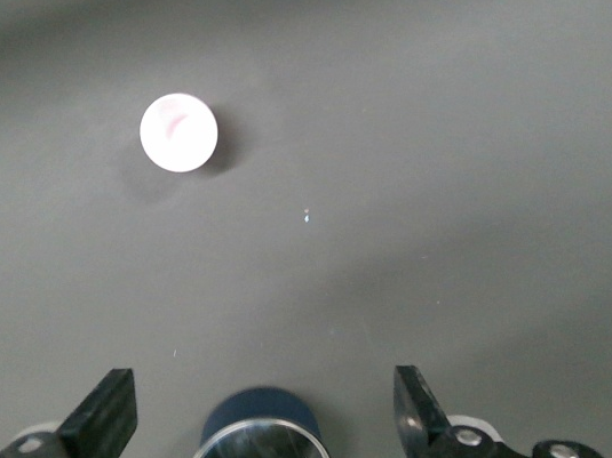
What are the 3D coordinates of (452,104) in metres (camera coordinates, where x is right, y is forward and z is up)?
(0.184, 0.561, 0.157)

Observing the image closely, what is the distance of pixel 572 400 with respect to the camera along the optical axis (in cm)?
64.3

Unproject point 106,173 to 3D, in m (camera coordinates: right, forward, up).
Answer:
(-0.238, 0.520, 0.067)

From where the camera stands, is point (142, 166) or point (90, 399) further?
point (142, 166)

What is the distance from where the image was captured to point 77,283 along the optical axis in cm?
53.3

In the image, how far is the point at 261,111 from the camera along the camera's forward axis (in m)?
0.53

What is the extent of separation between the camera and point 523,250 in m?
0.60

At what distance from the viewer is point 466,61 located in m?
0.56

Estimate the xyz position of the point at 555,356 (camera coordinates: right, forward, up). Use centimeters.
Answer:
(35.1, 63.0, -18.1)

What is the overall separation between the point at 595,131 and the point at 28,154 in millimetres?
713

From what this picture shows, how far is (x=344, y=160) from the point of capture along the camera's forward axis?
21.79 inches

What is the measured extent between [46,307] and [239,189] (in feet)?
0.92

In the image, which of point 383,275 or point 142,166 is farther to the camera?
point 383,275

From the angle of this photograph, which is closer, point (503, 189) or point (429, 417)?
point (429, 417)

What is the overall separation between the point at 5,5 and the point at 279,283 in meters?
0.45

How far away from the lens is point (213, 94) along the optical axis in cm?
52.3

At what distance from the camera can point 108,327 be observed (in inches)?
21.47

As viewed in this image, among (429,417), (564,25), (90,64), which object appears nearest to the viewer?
(429,417)

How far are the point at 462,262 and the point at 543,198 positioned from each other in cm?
13.8

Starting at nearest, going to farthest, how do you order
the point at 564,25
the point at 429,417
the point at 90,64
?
1. the point at 429,417
2. the point at 90,64
3. the point at 564,25

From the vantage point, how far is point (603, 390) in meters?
0.65

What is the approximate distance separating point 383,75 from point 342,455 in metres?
0.51

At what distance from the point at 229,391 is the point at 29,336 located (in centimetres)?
25.8
